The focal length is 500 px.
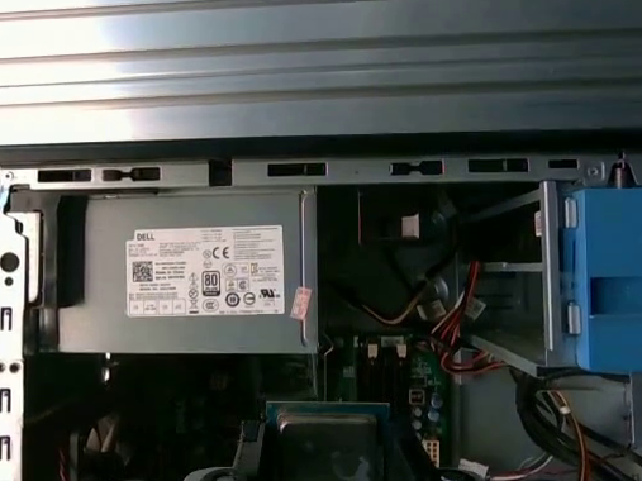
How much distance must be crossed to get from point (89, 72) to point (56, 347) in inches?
10.41

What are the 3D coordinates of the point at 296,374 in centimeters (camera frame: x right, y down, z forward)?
(-1.9, 10.2, 37.8)

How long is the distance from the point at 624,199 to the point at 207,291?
19.6 centimetres

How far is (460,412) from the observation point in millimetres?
387

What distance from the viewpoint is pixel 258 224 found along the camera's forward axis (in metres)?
0.24

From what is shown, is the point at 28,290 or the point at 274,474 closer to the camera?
the point at 274,474

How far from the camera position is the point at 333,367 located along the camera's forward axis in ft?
1.24

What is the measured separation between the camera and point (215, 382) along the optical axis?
14.82 inches

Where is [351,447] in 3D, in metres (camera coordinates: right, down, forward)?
(0.009, 0.061, 0.147)

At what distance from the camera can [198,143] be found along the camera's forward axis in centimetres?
23.1

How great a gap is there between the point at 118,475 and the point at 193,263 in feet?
0.48

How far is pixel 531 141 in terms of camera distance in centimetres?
23.3

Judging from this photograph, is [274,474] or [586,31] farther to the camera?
[586,31]

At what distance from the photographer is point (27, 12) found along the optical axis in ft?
1.36

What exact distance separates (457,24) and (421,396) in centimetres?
29.3

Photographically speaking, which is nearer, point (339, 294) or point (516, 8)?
point (339, 294)

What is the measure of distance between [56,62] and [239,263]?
0.975 feet

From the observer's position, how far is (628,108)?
40.1cm

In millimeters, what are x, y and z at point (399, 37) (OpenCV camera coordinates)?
(63, -163, 407)

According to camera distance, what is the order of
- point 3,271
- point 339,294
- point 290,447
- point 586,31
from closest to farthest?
point 290,447 < point 3,271 < point 339,294 < point 586,31

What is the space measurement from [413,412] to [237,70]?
0.986 feet

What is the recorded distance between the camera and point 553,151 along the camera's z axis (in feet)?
0.77

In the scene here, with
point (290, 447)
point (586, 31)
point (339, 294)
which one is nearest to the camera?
point (290, 447)
